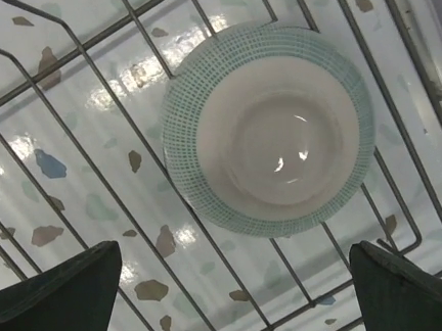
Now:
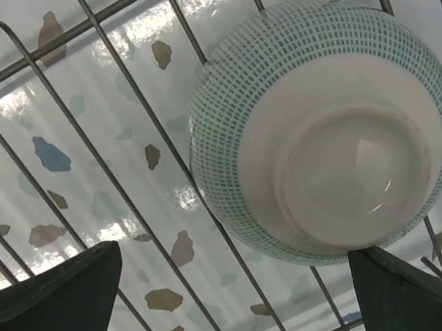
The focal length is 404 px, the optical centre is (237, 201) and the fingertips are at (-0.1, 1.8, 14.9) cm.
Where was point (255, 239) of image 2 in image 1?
[218, 212]
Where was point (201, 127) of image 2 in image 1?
[168, 124]
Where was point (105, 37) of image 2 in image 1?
[92, 63]
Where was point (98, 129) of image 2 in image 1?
[89, 139]
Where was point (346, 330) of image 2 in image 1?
[313, 305]
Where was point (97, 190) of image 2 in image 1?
[90, 193]
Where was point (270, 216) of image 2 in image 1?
[225, 188]
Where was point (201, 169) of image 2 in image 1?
[170, 158]
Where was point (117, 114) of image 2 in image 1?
[104, 126]
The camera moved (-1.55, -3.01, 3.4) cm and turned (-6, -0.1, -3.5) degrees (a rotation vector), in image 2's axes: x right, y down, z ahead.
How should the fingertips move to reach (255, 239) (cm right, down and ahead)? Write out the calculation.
Match in image 1: (218, 212)
Lens distortion: small
Corrected for the turn = (218, 212) rotated by (6, 0.1, 3.5) degrees = (219, 168)
Parallax in y = 168 - 239 = -71 px
Pixels from centre = 168 - 201 = -33 px
Depth = (focal length · move down - pixels from centre · move ahead) / parallax = (404 · (-3.01) - (-33) · 3.4) / (-71) = (-1216.04 - (-112.2)) / (-71) = -1103.84 / (-71) = 15.5 cm
Right of the camera = (x - centre x) · depth / focal length = (255 - 237) · 15.5 / 404 = 0.7 cm
Down from the camera = (y - centre y) · depth / focal length = (239 - 201) · 15.5 / 404 = 1.5 cm
Offset = (right, down, depth) - fingertips = (0.7, 1.5, 15.5) - (-0.1, 1.8, 14.9) = (0.8, -0.3, 0.6) cm
Between the fingers? maybe
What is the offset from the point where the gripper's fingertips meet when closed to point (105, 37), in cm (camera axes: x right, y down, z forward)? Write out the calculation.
Match in image 1: (92, 63)
Lens distortion: small
Corrected for the turn = (92, 63) rotated by (6, 0.1, 3.5) degrees = (97, 5)
Parallax in y = 5 - 37 = -32 px
Pixels from centre = 5 - 201 = -196 px
Depth = (focal length · move down - pixels from centre · move ahead) / parallax = (404 · (-3.01) - (-196) · 3.4) / (-32) = (-1216.04 - (-666.4)) / (-32) = -549.64 / (-32) = 17.2 cm
Right of the camera = (x - centre x) · depth / focal length = (105 - 237) · 17.2 / 404 = -5.6 cm
Down from the camera = (y - centre y) · depth / focal length = (37 - 201) · 17.2 / 404 = -7.0 cm
Offset = (right, down, depth) - fingertips = (-5.6, -7.0, 17.2) - (-0.1, 1.8, 14.9) = (-5.5, -8.8, 2.3) cm
Between the fingers? no
